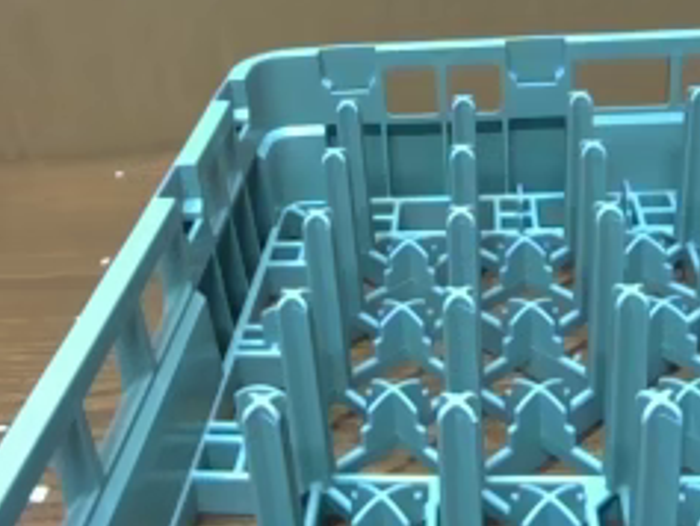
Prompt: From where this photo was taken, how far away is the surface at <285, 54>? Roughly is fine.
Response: It's about 48 cm away.

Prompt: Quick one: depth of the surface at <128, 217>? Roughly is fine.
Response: Around 57 cm.

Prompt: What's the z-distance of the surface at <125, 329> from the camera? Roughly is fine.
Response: Roughly 31 cm from the viewpoint.

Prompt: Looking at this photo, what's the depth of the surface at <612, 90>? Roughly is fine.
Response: About 50 cm from the camera.

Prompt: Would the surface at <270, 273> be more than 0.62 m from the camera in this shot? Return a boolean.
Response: false

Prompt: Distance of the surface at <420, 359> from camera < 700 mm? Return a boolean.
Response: true

